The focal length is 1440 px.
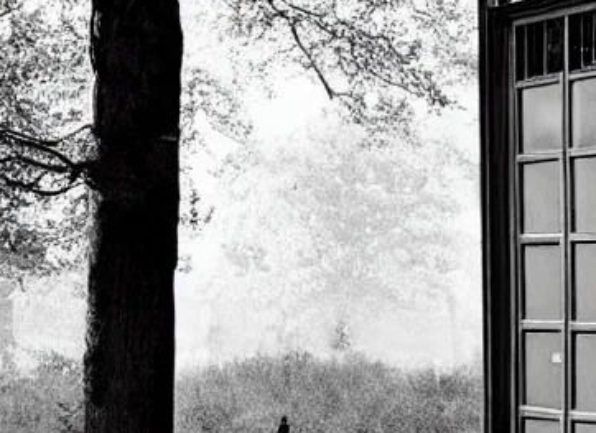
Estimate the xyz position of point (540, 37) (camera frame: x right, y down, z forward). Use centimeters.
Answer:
(177, -131, 1041)

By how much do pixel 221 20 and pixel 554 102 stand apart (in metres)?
9.46

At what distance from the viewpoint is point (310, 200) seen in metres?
42.9

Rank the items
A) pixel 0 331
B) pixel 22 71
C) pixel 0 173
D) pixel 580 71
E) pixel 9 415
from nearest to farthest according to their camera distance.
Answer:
1. pixel 580 71
2. pixel 0 173
3. pixel 22 71
4. pixel 9 415
5. pixel 0 331

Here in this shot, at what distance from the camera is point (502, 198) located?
34.9ft

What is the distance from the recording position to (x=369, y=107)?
1923 cm

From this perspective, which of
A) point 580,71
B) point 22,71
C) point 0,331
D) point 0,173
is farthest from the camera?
point 0,331

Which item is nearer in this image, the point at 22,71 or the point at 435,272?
the point at 22,71

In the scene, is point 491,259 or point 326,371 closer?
point 491,259

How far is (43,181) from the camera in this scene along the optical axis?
17909 mm

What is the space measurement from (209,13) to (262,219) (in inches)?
936

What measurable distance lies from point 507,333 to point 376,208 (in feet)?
107

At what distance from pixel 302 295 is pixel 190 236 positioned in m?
22.4

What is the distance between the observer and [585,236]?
9943mm

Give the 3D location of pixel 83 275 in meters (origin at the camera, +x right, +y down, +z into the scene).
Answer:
(-5.66, 1.56, 38.70)

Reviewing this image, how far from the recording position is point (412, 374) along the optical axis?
70.0ft

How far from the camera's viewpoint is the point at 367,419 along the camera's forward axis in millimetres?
18027

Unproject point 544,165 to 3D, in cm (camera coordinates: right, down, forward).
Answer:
(178, -37, 1036)

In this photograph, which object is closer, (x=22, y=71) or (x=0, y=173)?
(x=0, y=173)

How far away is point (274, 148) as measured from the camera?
144 ft

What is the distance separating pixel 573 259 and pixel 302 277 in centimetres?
3258

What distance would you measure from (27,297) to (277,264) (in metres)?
9.38

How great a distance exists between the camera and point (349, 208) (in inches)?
1693
